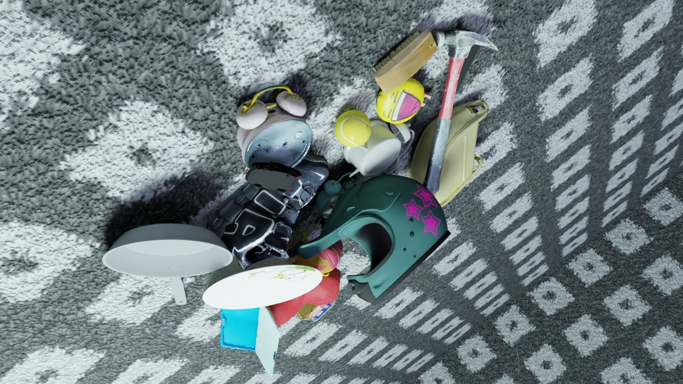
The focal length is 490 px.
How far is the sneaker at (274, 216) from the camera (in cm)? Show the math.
Edge pixels: (322, 156), (234, 256)
Real span across the view ≈ 23.4 cm
Apparent span = sqrt((322 - 234)^2 + (256 - 156)^2) = 133 px
Depth = focal length * real span / apparent span = 490 * 23.4 / 133 = 86.2 cm
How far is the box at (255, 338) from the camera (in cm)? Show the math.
Edge pixels: (267, 308), (267, 374)
Real span across the view ≈ 15.3 cm
Apparent span = 374 - 308 = 66 px
Depth = focal length * real span / apparent span = 490 * 15.3 / 66 = 113.6 cm
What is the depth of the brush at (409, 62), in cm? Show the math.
Edge pixels: (378, 84), (433, 37)
Real span across the view ≈ 12.3 cm
Apparent span = sqrt((433 - 378)^2 + (84 - 37)^2) = 72 px
Depth = focal length * real span / apparent span = 490 * 12.3 / 72 = 83.7 cm
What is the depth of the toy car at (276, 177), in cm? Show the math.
Edge pixels: (248, 170), (296, 183)
Real span across the view ≈ 7.7 cm
Apparent span = sqrt((296 - 248)^2 + (183 - 170)^2) = 50 px
Depth = focal length * real span / apparent span = 490 * 7.7 / 50 = 75.5 cm
